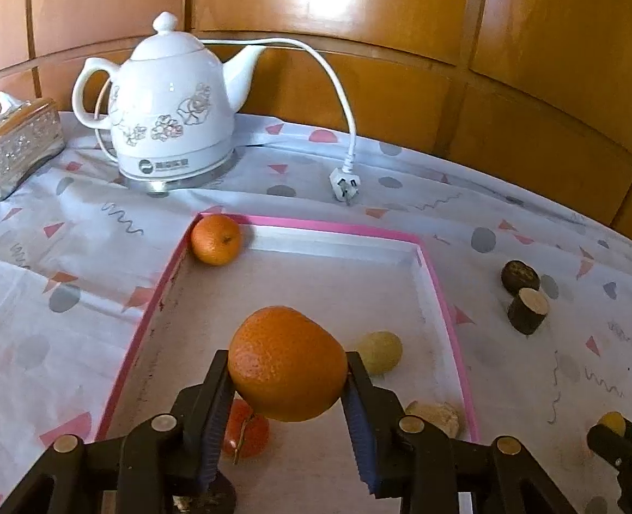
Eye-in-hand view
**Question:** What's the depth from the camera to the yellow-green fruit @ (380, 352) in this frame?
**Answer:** 19.1 cm

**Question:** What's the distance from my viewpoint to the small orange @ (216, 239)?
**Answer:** 23.4 cm

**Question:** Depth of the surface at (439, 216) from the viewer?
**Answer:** 36.4 cm

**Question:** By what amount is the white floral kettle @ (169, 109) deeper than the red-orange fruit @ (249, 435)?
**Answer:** 14.4 cm

